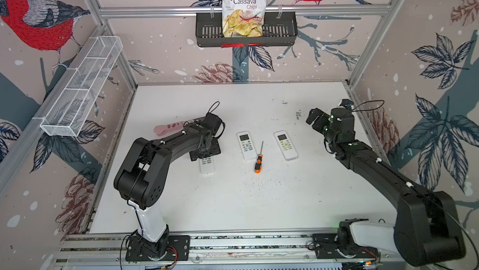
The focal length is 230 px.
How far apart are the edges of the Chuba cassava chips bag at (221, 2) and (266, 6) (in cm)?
17.3
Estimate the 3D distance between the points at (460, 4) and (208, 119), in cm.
82.9
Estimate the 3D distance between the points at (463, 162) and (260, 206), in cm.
63.0
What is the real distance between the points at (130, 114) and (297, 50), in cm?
88.8
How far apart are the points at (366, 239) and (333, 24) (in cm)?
83.6
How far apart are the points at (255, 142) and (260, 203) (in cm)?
25.7
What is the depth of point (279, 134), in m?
1.01
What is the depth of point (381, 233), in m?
0.53
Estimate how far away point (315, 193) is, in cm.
86.3
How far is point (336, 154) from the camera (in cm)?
65.2
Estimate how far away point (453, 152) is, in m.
0.70
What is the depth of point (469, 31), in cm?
63.9
